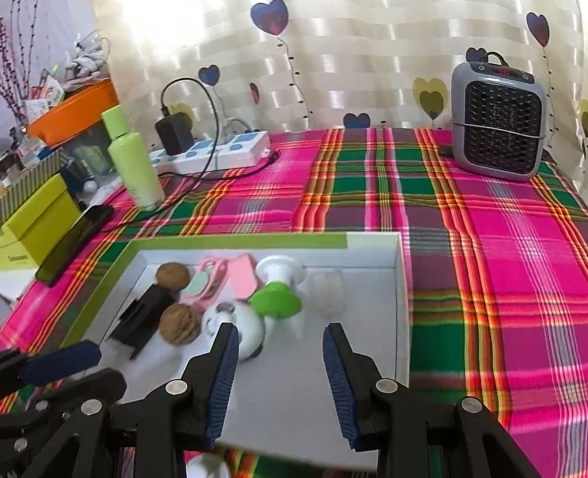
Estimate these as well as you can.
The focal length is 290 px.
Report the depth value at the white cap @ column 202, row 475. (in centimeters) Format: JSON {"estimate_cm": 10.6}
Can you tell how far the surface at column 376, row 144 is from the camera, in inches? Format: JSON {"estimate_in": 15.3}
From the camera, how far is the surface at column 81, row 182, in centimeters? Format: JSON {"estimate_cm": 51.1}
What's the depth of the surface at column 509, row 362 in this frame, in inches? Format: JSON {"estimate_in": 5.3}
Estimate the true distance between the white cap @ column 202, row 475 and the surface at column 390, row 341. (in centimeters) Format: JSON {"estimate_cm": 13.5}
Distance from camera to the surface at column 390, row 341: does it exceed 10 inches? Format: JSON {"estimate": false}
